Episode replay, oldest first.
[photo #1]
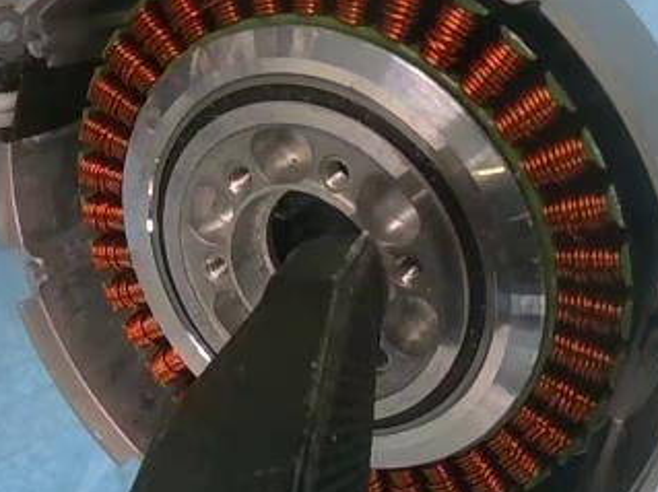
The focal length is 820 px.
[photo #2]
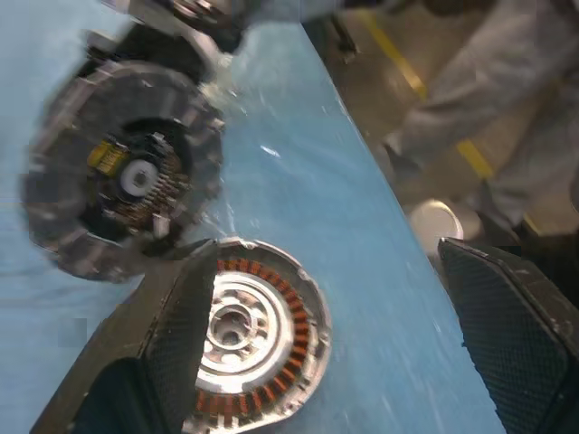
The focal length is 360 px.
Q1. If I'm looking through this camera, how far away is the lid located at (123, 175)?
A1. 0.132 metres

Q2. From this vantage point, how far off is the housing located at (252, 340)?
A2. 0.169 metres

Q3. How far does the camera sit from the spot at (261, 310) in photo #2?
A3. 0.177 metres

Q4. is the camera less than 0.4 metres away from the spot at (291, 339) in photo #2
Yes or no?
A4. yes

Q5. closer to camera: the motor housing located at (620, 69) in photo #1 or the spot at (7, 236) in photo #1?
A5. the motor housing located at (620, 69) in photo #1

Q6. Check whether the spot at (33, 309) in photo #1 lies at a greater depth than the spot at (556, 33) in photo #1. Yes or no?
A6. yes

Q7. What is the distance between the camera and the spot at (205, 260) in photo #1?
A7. 0.112 metres

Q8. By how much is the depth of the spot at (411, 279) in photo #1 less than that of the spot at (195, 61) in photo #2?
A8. 0.099 metres

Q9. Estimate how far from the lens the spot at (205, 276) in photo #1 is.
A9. 0.114 metres

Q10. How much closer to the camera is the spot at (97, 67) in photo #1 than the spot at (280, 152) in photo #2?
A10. 0.174 metres

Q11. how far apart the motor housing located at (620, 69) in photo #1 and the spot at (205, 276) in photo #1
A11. 0.061 metres

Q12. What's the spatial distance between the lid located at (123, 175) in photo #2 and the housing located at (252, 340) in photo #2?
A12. 0.093 metres

